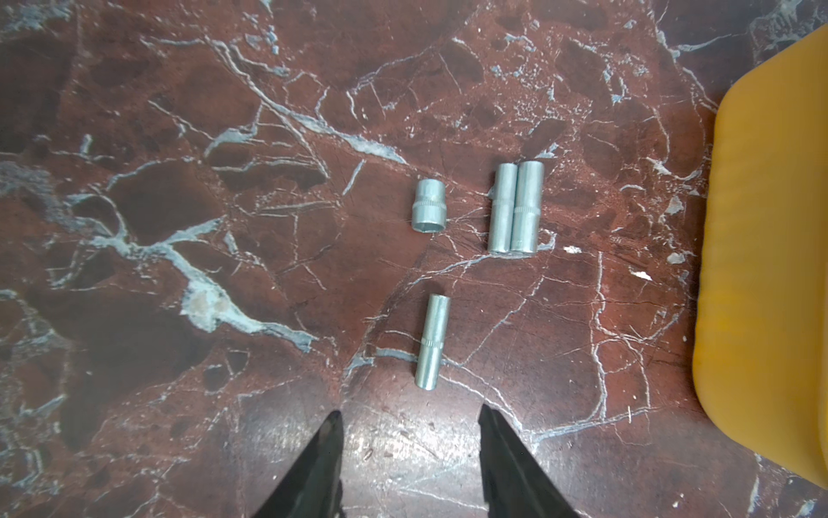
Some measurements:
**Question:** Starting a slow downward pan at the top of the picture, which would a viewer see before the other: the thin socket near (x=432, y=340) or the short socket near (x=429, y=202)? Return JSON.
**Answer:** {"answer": "the short socket"}

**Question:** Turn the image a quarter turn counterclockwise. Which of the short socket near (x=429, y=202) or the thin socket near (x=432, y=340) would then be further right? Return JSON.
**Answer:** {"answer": "the thin socket"}

